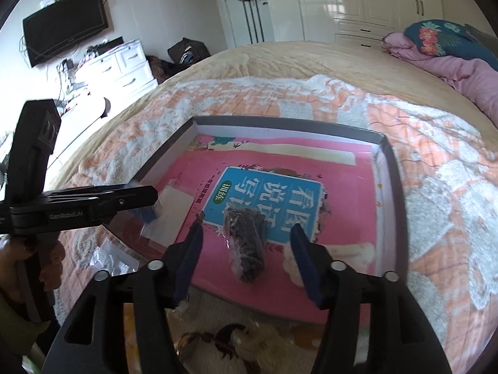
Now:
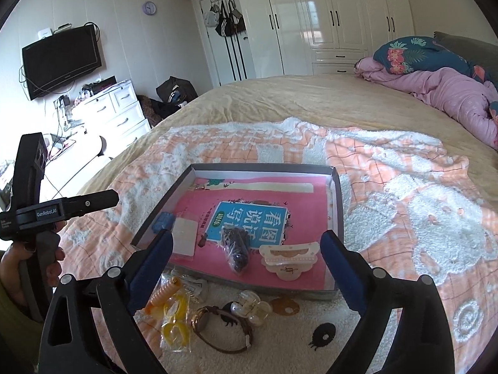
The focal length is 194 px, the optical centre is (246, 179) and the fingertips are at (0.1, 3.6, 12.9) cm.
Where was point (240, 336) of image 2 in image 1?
out of view
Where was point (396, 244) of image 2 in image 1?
[454, 252]
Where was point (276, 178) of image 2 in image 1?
[306, 141]
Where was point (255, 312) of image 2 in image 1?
[269, 351]
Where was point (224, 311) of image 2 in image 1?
[220, 342]
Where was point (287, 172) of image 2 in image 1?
[320, 134]
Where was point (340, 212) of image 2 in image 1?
[399, 197]
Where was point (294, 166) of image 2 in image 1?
[330, 126]
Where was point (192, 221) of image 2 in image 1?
[186, 193]
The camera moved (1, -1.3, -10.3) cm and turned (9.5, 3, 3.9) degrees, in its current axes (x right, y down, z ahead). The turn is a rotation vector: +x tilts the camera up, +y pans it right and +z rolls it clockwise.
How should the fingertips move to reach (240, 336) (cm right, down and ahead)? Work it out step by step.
Same point in image 1: out of view, so can't triangulate
Depth: about 16.9 cm
Right of the camera: about -0.7 cm
Down from the camera: about 17.9 cm
Offset = (right, down, depth) - fingertips = (-0.7, 17.9, 16.9) - (0.1, 3.6, 12.9) = (-0.8, 14.3, 4.0) cm
Between the fingers? no
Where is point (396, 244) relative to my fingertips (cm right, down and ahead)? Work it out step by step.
Same point in image 1: (454, 252)
Lens distortion: too large to triangulate
Depth: about 20.3 cm
Right of the camera: about 21.3 cm
Down from the camera: about 9.2 cm
Offset = (right, down, depth) - fingertips = (21.3, 9.2, 20.3) - (0.1, 3.6, 12.9) = (21.2, 5.6, 7.4) cm
Between the fingers? no
